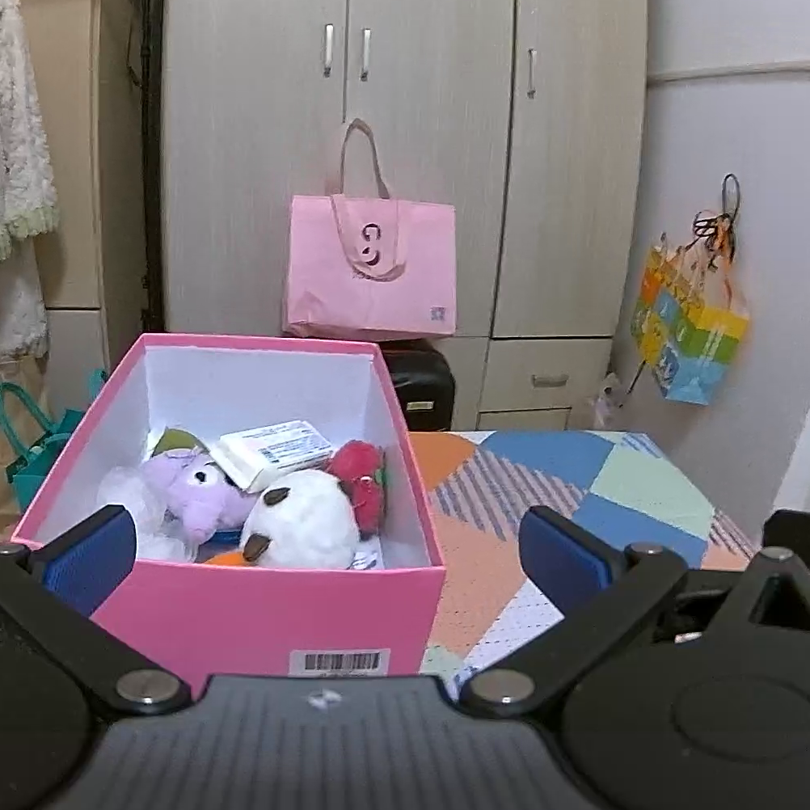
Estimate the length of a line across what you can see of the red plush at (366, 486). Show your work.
True span ≈ 5.8 cm
Endpoints: (344, 445), (383, 516)
Span in the image = √((383 - 344)² + (516 - 445)²) = 81 px
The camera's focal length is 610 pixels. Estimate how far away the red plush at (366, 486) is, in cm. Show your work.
Depth = focal length · true span / span in the image = 610 · 5.8 / 81 = 43.7 cm
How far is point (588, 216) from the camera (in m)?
1.238
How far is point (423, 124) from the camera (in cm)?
112.7
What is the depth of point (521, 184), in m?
1.196
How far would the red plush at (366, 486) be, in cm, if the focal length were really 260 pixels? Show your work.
Depth = focal length · true span / span in the image = 260 · 5.8 / 81 = 18.6 cm
